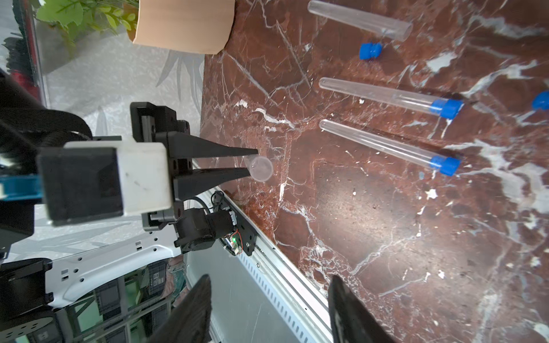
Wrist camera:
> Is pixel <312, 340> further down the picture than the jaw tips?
Yes.
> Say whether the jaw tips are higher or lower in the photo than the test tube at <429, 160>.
Lower.
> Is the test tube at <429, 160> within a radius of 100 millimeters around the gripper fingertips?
No.
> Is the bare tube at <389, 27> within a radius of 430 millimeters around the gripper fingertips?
Yes.
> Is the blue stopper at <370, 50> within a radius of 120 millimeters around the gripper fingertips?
No.
